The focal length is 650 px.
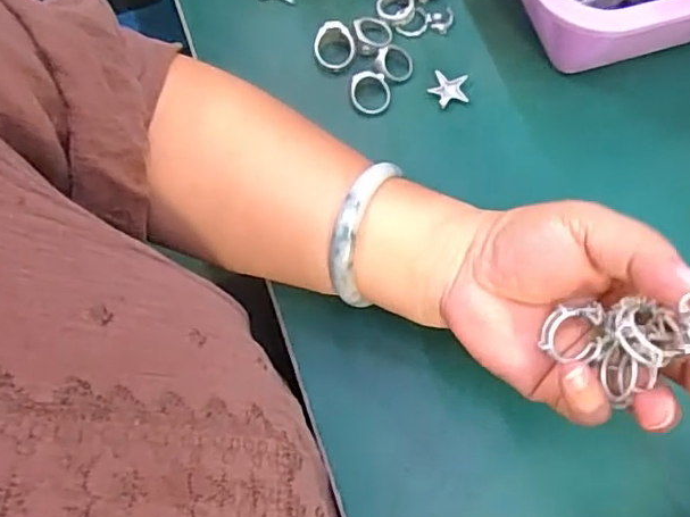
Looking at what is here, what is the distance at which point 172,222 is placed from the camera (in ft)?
1.032

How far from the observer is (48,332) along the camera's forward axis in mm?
188

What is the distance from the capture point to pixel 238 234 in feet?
1.011

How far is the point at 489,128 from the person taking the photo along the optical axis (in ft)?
1.223

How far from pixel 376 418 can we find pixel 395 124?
0.557ft

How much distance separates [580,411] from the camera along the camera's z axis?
0.775 feet

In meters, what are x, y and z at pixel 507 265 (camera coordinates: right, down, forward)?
(0.065, 0.003, 0.250)

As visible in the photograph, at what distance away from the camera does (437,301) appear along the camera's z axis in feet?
0.899

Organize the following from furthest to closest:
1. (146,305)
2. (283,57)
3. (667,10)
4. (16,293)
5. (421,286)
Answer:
(283,57) → (667,10) → (421,286) → (146,305) → (16,293)

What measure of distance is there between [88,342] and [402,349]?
0.173m

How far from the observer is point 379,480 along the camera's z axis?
313 mm

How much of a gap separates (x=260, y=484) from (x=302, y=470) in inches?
1.00

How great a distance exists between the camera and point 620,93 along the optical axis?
1.231ft

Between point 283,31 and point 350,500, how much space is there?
0.270m

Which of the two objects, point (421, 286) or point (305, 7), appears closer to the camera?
point (421, 286)

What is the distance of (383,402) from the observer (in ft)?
1.075

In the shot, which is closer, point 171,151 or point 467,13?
point 171,151

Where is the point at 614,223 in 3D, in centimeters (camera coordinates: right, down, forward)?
(10.1, -1.3, 23.0)

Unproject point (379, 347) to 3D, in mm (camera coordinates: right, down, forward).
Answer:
(19, 46, 335)

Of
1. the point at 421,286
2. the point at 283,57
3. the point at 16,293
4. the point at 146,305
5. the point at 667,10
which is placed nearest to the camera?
the point at 16,293

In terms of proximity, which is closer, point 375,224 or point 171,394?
point 171,394

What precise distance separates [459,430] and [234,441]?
140mm

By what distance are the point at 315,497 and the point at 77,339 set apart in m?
0.107
